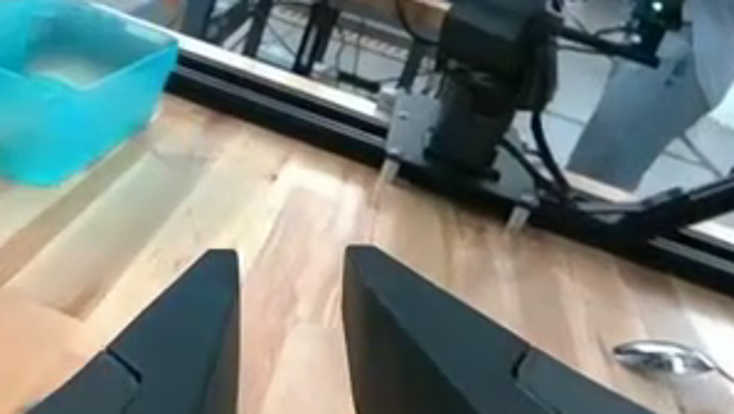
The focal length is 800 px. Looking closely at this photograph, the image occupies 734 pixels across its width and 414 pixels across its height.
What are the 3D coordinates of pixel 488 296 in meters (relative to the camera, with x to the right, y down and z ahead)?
(0.074, 0.056, 0.536)

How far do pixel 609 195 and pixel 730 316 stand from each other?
0.132 meters

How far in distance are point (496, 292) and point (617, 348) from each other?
0.077m

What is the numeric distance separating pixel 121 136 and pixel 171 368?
495mm

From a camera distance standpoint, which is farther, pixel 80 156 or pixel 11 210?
pixel 80 156

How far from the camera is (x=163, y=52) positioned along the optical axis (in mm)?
540

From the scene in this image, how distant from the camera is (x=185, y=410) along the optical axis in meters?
0.062

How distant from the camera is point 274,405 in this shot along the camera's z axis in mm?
362

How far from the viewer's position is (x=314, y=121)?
0.671 m

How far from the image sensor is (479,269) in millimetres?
565

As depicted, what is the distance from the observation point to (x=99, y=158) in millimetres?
508

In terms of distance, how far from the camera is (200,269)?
0.095 m

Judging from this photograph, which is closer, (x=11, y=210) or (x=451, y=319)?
(x=451, y=319)

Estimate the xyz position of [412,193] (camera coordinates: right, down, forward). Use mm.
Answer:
(33, -12, 646)

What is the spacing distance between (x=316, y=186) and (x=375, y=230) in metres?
0.061

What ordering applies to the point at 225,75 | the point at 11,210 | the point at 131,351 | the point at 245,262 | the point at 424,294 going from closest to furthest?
1. the point at 131,351
2. the point at 424,294
3. the point at 11,210
4. the point at 245,262
5. the point at 225,75

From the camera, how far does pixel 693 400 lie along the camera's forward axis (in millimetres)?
511

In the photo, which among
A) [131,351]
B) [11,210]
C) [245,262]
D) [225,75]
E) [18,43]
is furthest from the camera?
[225,75]

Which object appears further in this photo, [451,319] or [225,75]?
[225,75]

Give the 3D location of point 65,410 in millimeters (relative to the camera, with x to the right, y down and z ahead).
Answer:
(-23, 16, 60)

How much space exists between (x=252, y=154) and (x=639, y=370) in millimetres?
296

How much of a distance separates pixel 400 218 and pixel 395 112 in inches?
6.12

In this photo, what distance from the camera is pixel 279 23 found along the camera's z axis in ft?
9.112
